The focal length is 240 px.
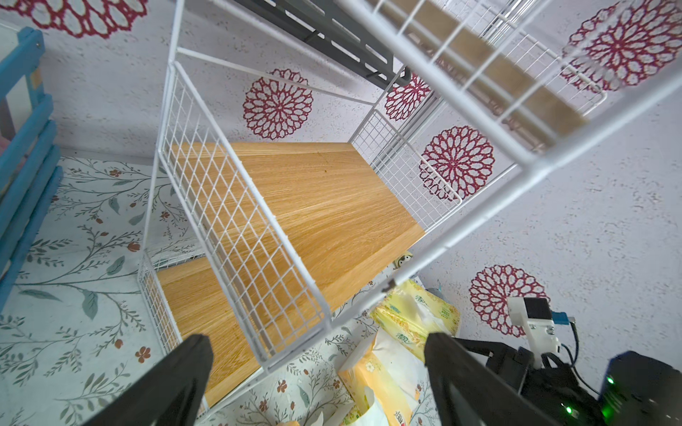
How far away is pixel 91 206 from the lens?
14.88 inches

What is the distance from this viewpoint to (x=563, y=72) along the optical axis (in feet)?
1.838

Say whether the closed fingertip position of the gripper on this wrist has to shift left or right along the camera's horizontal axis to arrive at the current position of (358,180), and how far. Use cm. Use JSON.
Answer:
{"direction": "right", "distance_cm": 4.9}

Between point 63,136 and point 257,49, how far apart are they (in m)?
0.370

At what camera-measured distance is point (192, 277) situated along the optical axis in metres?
0.371

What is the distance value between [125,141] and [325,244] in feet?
1.579

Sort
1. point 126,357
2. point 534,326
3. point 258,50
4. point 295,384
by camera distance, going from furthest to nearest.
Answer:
1. point 258,50
2. point 295,384
3. point 534,326
4. point 126,357

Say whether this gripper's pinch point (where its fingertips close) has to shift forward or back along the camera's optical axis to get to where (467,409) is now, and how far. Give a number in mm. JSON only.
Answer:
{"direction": "back", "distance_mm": 17}

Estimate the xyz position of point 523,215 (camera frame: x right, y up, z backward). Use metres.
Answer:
(0.522, -0.011, -0.622)

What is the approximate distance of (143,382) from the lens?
0.211 feet

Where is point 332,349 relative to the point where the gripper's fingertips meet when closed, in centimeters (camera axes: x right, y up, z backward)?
(1.5, -19.6, -35.6)

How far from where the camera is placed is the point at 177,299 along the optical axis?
34.3 centimetres

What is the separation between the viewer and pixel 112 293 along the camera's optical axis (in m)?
0.327

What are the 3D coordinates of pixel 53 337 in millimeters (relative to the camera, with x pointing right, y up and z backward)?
(-315, -138, -276)

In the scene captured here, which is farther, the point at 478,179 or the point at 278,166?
the point at 478,179

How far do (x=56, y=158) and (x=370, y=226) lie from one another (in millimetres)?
457

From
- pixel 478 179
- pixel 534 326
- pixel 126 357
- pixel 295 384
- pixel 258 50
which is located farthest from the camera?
pixel 478 179

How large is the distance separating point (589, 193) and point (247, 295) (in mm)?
756

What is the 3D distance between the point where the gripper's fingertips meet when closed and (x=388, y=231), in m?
0.232

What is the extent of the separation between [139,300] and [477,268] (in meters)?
0.806

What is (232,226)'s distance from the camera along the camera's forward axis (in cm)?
19.1

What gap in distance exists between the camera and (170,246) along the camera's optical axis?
389mm

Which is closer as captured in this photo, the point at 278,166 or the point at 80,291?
the point at 278,166

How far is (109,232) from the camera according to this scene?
0.369 m

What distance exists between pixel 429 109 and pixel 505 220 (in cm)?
38.1

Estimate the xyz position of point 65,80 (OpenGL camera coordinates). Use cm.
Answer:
(-39.6, 18.9, -36.3)
